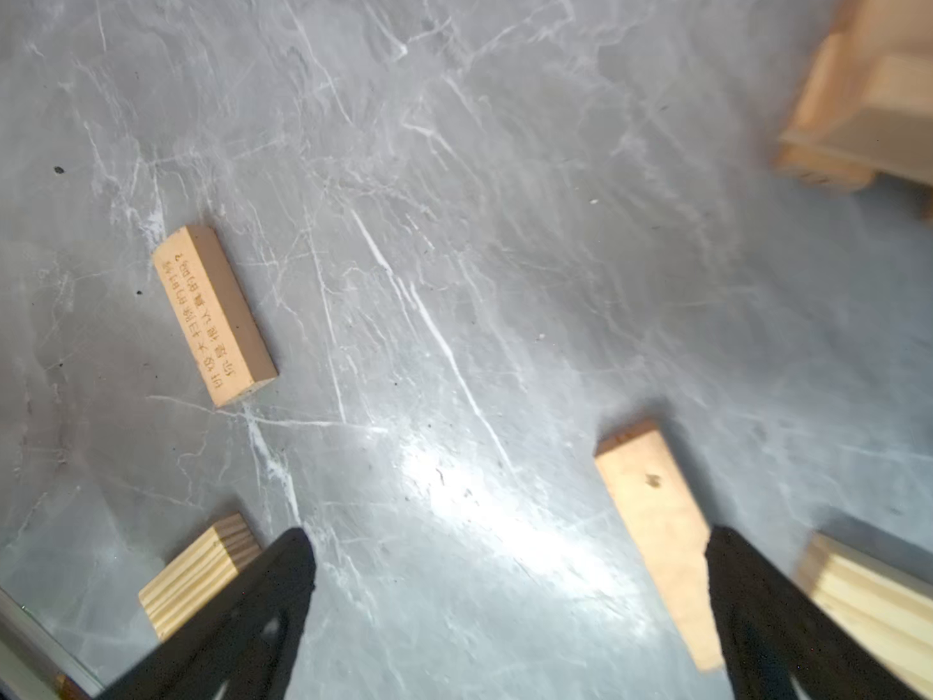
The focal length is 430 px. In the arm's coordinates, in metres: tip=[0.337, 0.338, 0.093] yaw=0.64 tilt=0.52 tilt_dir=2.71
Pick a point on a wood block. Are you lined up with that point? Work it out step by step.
Wood block: at (192, 264)
Where the gripper would land: (556, 438)
Gap right in the picture ≈ -0.161 m
Gap up in the picture ≈ 0.066 m
Picture right, in the arm's axes = (cos(yaw), sin(yaw)) = (cos(0.64), sin(0.64)) = (0.802, 0.597)
Picture up, in the arm's axes = (-sin(yaw), cos(yaw)) = (-0.597, 0.802)
Move = gap right · picture right + gap up · picture up = -0.161 · (0.802, 0.597) + 0.066 · (-0.597, 0.802) = (-0.169, -0.043) m
Goal = tip + move = (0.337, 0.338) + (-0.169, -0.043) = (0.168, 0.295) m
Length of the move = √((-0.169)² + (-0.043)²) = 0.174 m
Lined up (within 0.02 m)? 0.174 ≥ 0.02, so no
